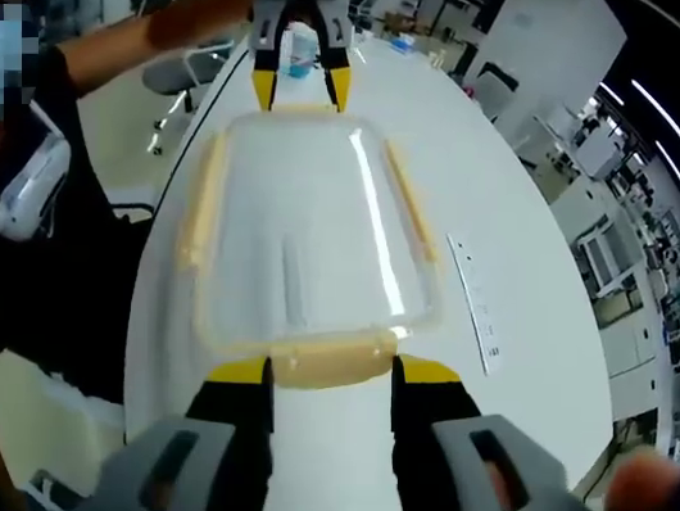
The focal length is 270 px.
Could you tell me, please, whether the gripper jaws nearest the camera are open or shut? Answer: They are open, with a gap between them.
Compute the depth of the point seen at x=474, y=315 in camera coordinates. Answer: It's 461 mm away.
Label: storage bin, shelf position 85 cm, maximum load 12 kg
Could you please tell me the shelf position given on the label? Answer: 85 cm
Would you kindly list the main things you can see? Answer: Gripper jaws, clear container or lid, white table, thin white strip, person, chair.
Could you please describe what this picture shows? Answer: A wrist-level camera view shows gripper jaws around a clear rectangular container or lid with yellowish clips on a white table, with a person at the left and a cluttered workspace behind.
